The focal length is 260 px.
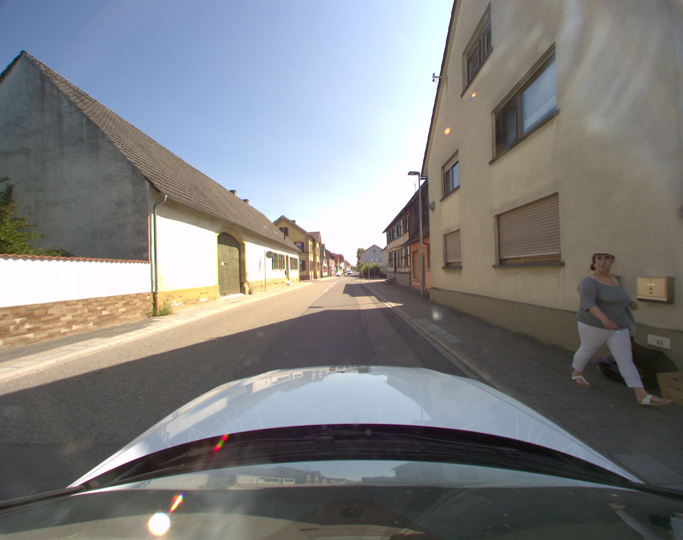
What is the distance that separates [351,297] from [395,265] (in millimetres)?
13994

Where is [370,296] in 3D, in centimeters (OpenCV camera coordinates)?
(144, 164, 1523)

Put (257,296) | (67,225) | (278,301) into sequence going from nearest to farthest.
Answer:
(67,225), (278,301), (257,296)

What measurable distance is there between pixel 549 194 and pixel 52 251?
13.2 m

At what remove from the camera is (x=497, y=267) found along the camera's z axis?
635 centimetres

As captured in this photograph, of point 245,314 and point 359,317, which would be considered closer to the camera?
point 359,317

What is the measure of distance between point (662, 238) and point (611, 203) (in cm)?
80

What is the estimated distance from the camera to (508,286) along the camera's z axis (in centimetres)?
603

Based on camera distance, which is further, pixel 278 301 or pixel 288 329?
pixel 278 301

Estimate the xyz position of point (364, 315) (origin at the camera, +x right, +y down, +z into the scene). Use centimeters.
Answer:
(60, 157, 863)

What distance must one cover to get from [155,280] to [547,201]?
11.6 m

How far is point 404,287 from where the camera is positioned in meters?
19.7

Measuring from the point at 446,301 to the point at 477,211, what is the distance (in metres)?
3.69

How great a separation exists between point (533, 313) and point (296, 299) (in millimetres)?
11227

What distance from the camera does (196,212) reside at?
11.9 metres

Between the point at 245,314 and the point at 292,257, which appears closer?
the point at 245,314

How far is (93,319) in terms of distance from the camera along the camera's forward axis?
6.87 m

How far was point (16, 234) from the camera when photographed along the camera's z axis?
6978mm

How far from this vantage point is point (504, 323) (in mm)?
6094

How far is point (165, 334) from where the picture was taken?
6.66 m

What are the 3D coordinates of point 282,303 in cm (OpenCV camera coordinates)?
(-307, 168, 1229)

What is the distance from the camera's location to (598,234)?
12.6 ft

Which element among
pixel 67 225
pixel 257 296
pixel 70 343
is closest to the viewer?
pixel 70 343
